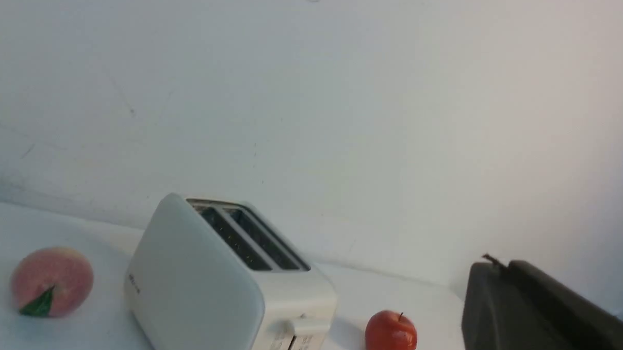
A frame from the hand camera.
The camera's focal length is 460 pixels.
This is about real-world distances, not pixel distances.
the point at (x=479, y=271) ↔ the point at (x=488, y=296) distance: 1.0 cm
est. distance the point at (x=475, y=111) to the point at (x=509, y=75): 10.2 cm
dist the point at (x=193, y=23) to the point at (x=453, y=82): 50.6 cm
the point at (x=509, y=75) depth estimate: 96.1 cm
